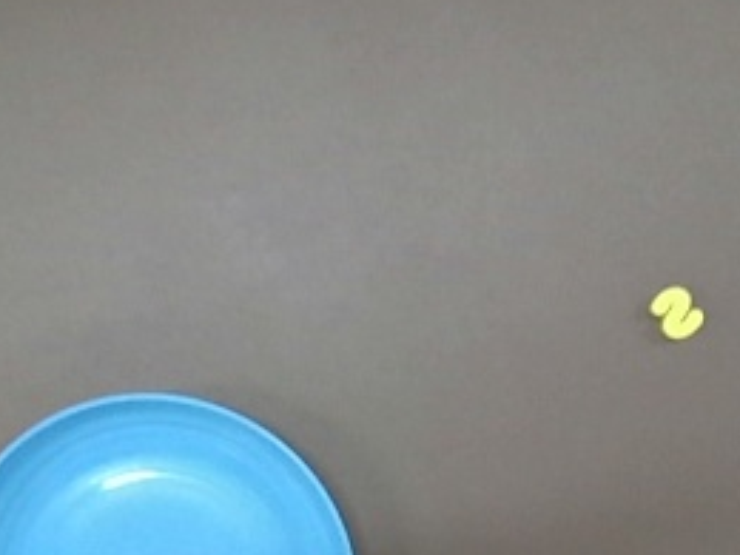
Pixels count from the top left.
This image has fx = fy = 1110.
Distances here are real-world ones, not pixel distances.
line length the spot at [4, 118] to the spot at [641, 496]: 364 millimetres
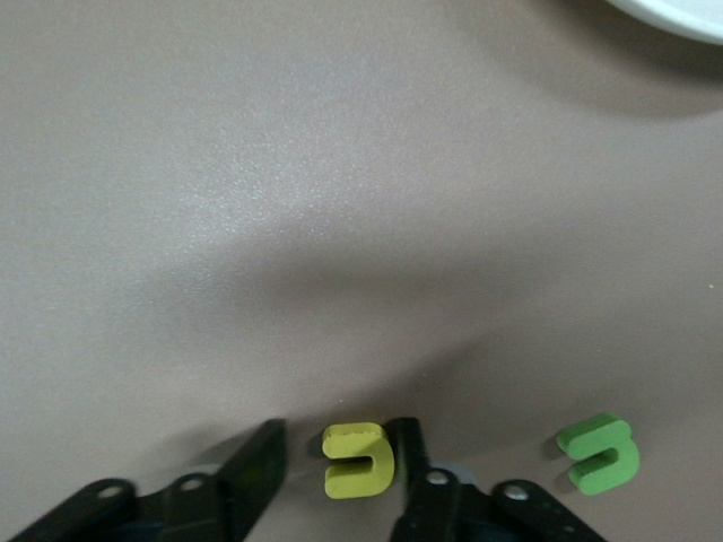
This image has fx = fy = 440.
line length the spot at [629, 490] to the spot at [132, 414]: 185 millimetres
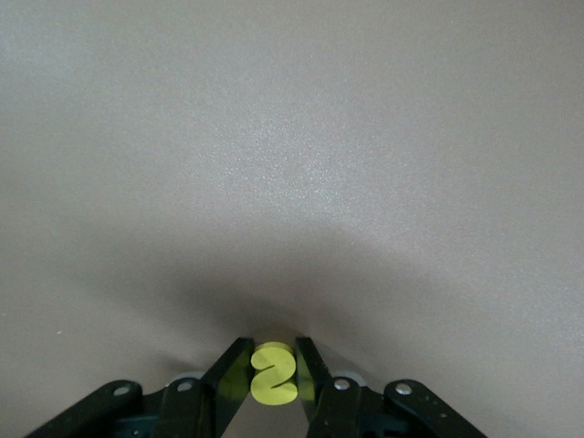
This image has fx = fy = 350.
line length the spot at [463, 264] to the spot at [21, 213]: 197 millimetres
